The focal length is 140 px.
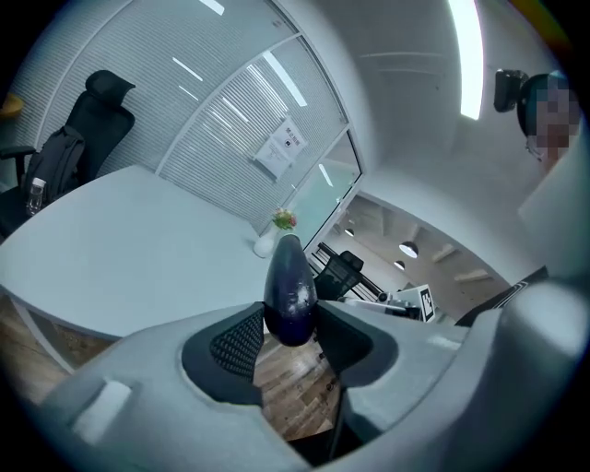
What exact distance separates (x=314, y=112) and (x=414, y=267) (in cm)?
666.8

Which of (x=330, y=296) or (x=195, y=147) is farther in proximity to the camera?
(x=330, y=296)

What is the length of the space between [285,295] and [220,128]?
120.0 centimetres

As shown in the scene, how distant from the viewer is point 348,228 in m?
6.03

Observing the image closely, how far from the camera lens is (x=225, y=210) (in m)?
1.15

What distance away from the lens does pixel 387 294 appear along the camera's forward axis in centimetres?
23.5

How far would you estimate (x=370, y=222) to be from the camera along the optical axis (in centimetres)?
536.1

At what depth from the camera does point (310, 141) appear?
1.28 m

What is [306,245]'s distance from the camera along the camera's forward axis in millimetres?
2268

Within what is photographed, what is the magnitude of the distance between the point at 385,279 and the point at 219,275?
21.505 ft

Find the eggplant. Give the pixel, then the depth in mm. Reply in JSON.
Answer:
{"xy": [290, 286], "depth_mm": 103}

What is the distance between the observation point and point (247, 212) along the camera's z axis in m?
1.30

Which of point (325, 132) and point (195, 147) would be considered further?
point (325, 132)

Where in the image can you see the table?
(120, 249)

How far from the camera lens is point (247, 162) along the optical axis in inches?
41.58

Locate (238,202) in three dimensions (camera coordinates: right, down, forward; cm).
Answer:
(-50.9, -29.6, 118.8)

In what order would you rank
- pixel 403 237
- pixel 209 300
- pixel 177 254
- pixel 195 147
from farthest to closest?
pixel 403 237
pixel 195 147
pixel 177 254
pixel 209 300

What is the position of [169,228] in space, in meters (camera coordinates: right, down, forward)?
(-0.483, -0.027, 0.429)

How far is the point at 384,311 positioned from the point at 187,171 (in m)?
1.25
